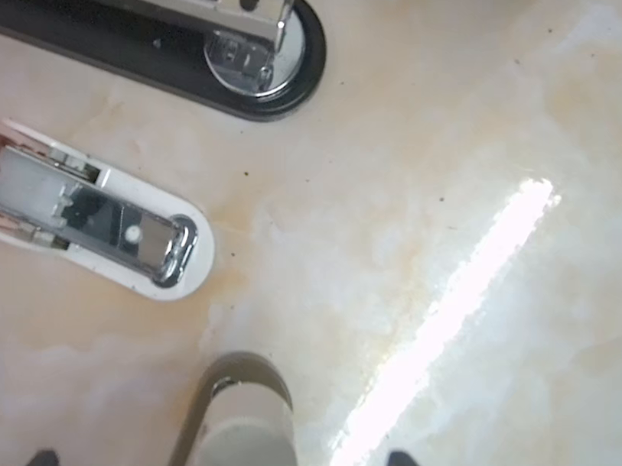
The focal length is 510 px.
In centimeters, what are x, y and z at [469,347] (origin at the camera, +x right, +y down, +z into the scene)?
(4.3, 3.0, 16.3)

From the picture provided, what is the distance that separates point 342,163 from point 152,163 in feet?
0.185

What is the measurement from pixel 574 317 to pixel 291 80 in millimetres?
104

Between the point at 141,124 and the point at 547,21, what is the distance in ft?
0.411

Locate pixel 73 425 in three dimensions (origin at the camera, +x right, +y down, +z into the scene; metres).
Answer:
(-0.069, 0.052, 0.143)

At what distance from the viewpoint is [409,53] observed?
6.23 inches

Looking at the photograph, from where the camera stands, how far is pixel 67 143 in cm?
14.0

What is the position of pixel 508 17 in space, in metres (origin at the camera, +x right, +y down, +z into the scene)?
(0.058, -0.061, 0.163)

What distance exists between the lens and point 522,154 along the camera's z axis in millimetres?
165

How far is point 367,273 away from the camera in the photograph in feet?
0.515

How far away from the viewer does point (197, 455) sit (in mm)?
112

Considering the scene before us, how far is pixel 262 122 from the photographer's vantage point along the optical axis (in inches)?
5.94

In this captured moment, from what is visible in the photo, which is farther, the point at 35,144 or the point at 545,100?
the point at 545,100

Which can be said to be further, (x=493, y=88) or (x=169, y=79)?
(x=493, y=88)

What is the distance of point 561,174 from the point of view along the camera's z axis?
0.547 feet

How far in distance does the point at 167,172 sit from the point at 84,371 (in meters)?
0.059

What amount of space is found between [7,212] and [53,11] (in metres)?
0.055

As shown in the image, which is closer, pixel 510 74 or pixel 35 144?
pixel 35 144

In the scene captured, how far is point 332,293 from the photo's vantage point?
0.510ft

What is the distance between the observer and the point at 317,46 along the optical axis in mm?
147
